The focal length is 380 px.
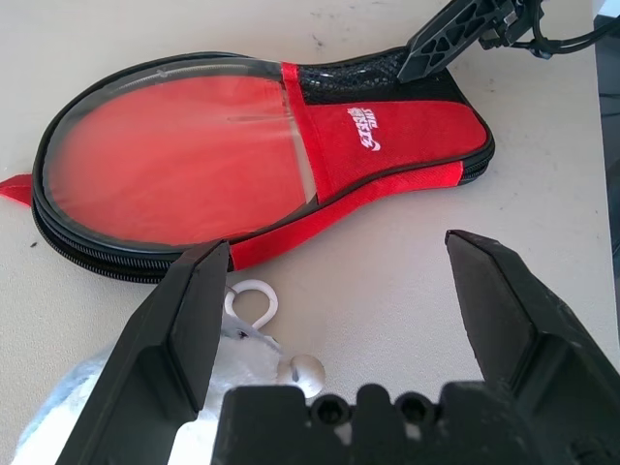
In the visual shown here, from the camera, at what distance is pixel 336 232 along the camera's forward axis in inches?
8.95

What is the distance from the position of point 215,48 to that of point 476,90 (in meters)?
0.224

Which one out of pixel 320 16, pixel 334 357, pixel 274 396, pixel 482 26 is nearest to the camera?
pixel 274 396

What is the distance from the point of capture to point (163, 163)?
9.22 inches

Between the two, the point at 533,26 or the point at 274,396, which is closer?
the point at 274,396

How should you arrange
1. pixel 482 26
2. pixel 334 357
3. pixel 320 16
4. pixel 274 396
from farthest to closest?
pixel 320 16 → pixel 482 26 → pixel 334 357 → pixel 274 396

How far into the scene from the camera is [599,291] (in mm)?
214

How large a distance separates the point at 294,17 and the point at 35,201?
0.929 feet

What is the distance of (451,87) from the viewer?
27.5 cm

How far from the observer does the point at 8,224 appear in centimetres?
21.9

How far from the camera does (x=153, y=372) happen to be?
0.075 meters

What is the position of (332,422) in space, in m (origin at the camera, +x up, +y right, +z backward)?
(-0.031, 0.004, -0.063)

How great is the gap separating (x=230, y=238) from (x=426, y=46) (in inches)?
7.58

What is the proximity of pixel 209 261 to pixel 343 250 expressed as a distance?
0.406 feet

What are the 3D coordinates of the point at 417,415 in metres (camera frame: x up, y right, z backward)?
(-0.029, 0.017, -0.062)

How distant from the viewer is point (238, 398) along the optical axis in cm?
6.3

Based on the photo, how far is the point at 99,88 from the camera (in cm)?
26.6

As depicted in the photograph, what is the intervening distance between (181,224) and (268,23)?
0.807 ft

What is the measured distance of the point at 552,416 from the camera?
0.237 ft

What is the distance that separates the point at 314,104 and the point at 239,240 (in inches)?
4.71

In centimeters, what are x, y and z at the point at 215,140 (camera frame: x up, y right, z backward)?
(6.0, -6.1, -24.5)

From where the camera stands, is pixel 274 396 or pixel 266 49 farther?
pixel 266 49

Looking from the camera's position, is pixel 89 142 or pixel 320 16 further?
pixel 320 16
